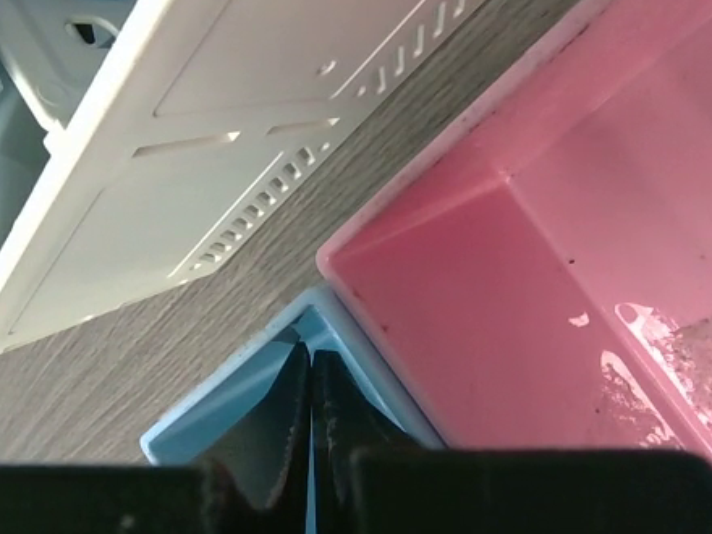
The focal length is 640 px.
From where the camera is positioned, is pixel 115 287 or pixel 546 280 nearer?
pixel 546 280

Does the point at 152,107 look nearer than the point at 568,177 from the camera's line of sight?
Yes

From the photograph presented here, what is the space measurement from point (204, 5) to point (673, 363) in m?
0.122

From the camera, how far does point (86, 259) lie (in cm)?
13.7

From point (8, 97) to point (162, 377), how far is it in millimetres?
169

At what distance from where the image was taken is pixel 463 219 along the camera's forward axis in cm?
13.2

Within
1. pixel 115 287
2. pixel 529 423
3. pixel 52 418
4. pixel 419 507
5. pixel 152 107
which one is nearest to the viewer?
pixel 419 507

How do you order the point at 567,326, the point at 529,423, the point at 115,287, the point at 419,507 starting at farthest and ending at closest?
the point at 115,287 > the point at 567,326 > the point at 529,423 > the point at 419,507

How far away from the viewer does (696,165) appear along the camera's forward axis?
0.129 meters

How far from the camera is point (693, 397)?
14.3 cm

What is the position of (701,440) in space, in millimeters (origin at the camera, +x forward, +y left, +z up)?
(144, -78, -39)

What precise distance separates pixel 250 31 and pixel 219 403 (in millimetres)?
72

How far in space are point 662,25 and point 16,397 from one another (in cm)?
33.2

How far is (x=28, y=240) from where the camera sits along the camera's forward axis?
0.370ft

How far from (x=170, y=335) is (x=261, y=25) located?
166 millimetres

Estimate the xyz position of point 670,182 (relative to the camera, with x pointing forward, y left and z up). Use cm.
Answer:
(13.3, -6.5, 1.7)

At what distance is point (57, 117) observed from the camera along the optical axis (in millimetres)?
98

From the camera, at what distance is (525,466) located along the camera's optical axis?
3.5 centimetres

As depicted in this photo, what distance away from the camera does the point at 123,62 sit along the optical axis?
85mm

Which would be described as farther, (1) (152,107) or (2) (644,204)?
(2) (644,204)

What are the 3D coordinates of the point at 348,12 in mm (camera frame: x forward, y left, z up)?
(111, 1, 44)

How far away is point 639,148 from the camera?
0.134m

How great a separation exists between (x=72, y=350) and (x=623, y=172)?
0.798ft
